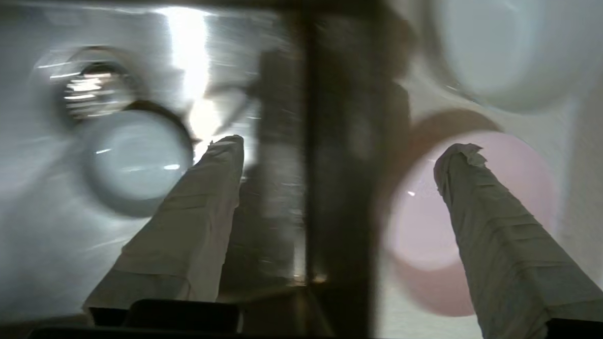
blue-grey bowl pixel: 137,160
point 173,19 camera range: 0.404m.
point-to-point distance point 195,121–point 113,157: 0.111m.
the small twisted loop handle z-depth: Not in frame.
